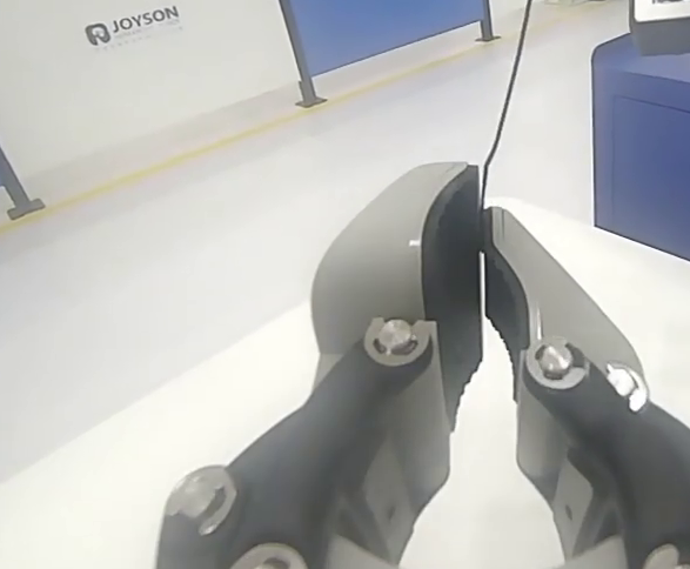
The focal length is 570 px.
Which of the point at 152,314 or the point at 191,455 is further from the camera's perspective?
the point at 152,314

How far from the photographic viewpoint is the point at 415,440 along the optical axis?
0.300ft

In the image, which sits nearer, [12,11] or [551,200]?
[551,200]

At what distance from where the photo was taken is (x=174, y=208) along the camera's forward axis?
250.6 cm

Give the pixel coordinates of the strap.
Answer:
(515, 65)

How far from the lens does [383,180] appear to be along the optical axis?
2263 mm

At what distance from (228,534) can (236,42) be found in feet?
10.509

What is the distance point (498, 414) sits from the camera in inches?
15.95

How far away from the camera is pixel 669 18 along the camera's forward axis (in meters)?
0.176

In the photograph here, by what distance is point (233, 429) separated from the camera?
467mm

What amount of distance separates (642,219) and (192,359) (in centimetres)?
134.2

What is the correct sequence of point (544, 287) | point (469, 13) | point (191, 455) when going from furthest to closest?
point (469, 13) → point (191, 455) → point (544, 287)

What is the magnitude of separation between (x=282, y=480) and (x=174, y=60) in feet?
10.242

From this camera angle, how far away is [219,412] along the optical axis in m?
0.485

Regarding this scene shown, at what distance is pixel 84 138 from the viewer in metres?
2.848

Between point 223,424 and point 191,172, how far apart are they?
247.2cm

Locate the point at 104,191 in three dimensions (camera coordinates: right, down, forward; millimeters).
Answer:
(-1081, -434, 2826)

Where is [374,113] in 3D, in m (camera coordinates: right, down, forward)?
(0.142, -0.888, 2.912)
